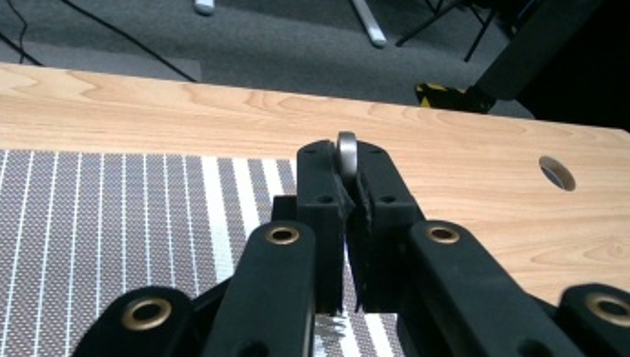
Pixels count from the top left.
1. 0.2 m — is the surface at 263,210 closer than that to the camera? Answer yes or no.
no
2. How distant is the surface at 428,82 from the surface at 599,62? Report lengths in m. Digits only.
0.67
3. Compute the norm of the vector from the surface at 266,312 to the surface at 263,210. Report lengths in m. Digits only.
0.22
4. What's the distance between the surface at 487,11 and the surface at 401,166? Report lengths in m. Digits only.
2.54
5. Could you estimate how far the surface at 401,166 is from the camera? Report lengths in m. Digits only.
0.36
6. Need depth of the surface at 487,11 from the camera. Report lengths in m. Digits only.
2.47
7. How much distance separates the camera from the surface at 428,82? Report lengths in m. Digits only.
1.80
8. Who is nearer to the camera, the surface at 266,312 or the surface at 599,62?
surface at 266,312
